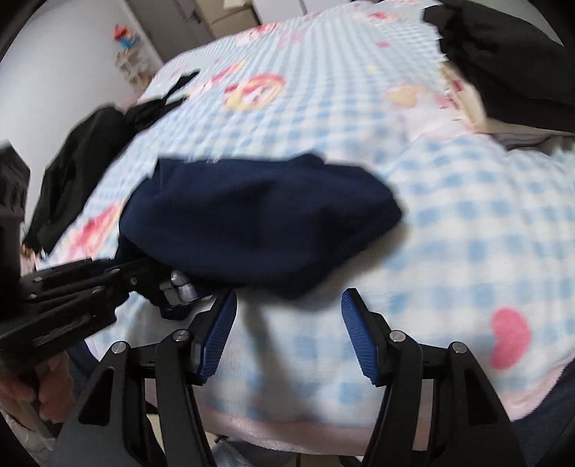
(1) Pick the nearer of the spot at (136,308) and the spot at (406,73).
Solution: the spot at (136,308)
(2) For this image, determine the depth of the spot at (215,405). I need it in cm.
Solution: about 10.9cm
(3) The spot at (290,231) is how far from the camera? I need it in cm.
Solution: about 12.2cm
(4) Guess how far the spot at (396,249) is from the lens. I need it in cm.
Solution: about 12.5cm
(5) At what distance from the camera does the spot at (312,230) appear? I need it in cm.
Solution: about 12.0cm
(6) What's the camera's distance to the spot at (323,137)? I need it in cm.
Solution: about 20.1cm
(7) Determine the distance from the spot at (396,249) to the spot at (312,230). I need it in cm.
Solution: about 5.5cm
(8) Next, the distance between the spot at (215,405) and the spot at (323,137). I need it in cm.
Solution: about 23.8cm
